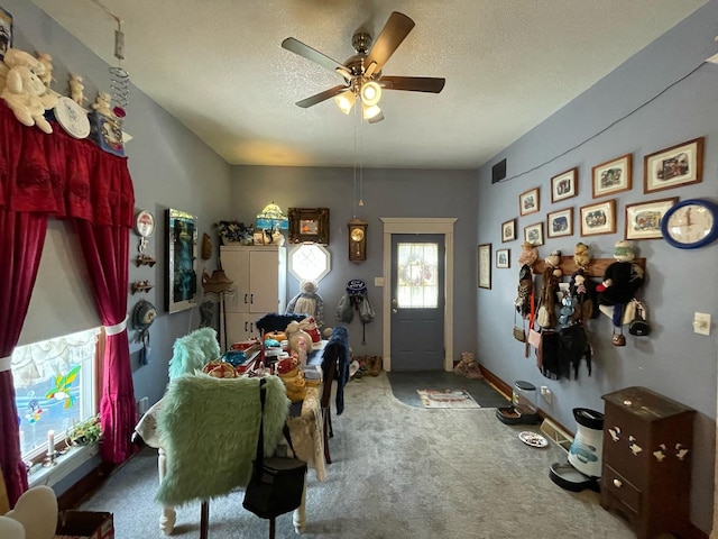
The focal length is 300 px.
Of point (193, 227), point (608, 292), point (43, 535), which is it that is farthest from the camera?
point (193, 227)

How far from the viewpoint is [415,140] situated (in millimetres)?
3283

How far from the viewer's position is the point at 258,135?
3146mm

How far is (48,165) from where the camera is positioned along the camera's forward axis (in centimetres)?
155

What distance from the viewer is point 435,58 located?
6.42 ft

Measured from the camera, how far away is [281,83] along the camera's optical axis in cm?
223

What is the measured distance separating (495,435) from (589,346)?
1080 millimetres

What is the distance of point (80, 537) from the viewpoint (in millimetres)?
1205

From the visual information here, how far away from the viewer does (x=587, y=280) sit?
2.22 m

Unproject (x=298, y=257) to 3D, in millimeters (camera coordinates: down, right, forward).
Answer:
(-162, -825, 4184)

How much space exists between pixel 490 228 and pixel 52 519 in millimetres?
4224

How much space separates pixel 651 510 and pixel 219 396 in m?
2.25

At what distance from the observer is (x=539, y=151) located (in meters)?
2.92

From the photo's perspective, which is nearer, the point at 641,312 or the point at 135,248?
the point at 641,312

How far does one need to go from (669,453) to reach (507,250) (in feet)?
7.27

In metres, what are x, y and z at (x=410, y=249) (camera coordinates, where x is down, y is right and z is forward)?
(-0.28, 0.72, 4.30)

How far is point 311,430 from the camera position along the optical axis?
154 cm

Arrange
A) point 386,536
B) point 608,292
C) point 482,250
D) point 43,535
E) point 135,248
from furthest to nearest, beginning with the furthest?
point 482,250, point 135,248, point 608,292, point 386,536, point 43,535

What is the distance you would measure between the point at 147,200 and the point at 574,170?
135 inches

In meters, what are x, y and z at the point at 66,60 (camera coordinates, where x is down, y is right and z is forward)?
(-1.20, -1.68, 1.75)

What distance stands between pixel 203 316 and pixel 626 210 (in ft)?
12.5

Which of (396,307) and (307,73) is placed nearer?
(307,73)

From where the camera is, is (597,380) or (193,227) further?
(193,227)
